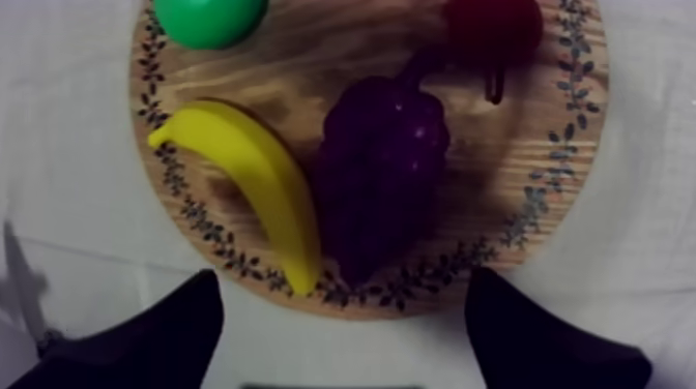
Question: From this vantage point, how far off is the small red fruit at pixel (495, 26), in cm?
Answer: 16.8 centimetres

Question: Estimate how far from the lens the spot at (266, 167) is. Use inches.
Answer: 8.2 inches

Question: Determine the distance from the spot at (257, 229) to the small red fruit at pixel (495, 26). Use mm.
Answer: 181 millimetres

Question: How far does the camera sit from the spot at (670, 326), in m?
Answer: 0.218 metres

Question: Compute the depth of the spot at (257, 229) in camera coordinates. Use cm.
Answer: 24.9 centimetres

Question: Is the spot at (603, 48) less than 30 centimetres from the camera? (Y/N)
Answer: Y

